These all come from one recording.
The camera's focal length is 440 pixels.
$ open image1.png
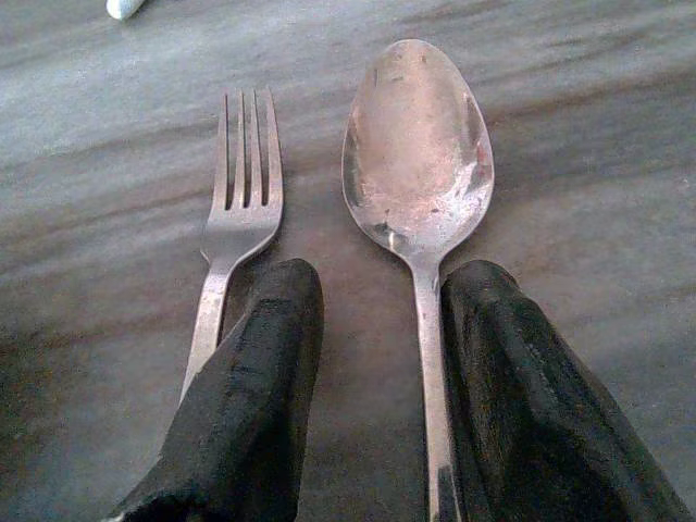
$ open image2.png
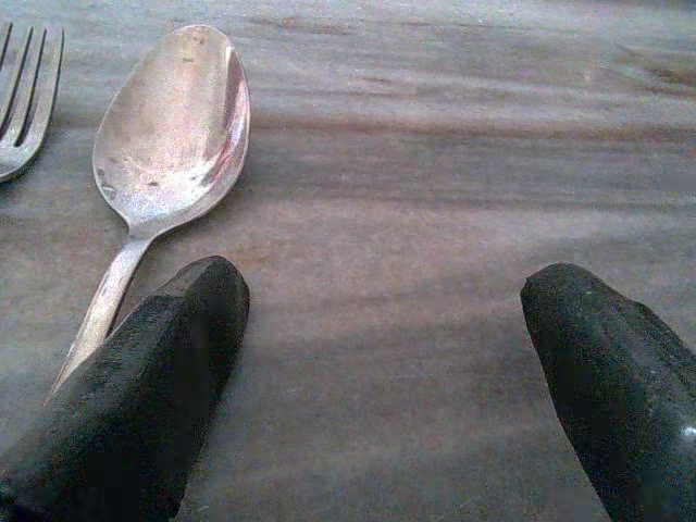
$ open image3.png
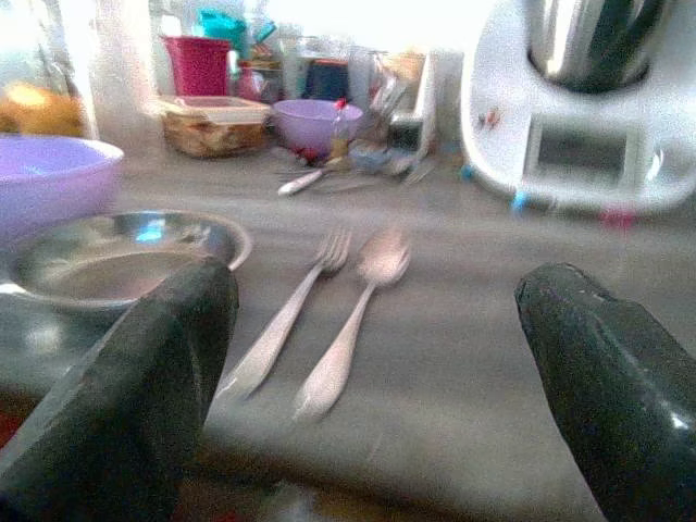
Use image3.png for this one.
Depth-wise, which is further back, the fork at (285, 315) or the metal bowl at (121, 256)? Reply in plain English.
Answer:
The metal bowl, it's more distant.
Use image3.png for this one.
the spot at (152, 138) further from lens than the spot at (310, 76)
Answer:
no
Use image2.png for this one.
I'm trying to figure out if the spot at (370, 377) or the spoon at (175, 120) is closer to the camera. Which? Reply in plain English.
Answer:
Should be the spot at (370, 377).
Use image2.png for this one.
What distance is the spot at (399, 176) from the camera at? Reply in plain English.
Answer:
I'd say 14.0 centimeters.
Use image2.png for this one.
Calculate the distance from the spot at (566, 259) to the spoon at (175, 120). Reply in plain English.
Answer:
About 11.8 centimeters.
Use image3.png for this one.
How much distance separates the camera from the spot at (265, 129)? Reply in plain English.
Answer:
Its depth is about 63.6 centimeters.
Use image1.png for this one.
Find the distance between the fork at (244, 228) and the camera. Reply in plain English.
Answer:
Roughly 12.0 centimeters from the viewpoint.
